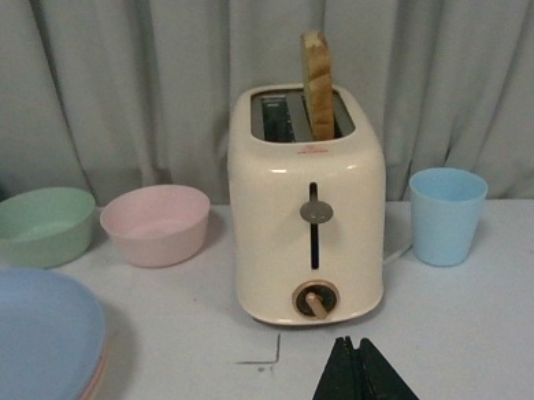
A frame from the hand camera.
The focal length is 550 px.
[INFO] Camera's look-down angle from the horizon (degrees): 28°
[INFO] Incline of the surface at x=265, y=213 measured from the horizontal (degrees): 87°
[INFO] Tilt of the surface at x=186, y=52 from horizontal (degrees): 84°
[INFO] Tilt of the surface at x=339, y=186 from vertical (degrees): 14°
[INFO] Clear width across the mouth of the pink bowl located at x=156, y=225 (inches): 4.4 inches
